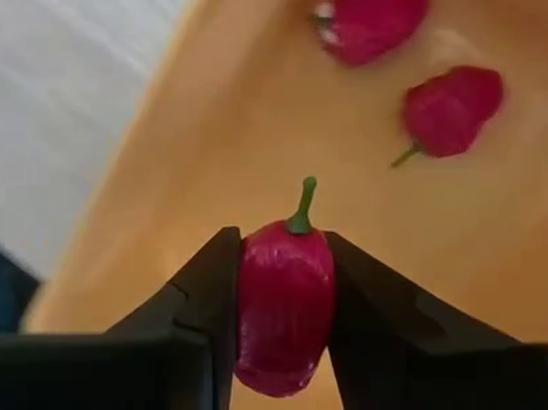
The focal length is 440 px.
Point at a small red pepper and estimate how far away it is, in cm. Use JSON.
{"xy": [450, 103], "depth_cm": 15.1}
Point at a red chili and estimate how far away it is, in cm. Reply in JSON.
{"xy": [370, 19], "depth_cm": 13.7}
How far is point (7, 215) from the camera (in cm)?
25.7
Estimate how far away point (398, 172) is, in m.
0.18
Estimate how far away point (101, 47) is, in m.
0.20
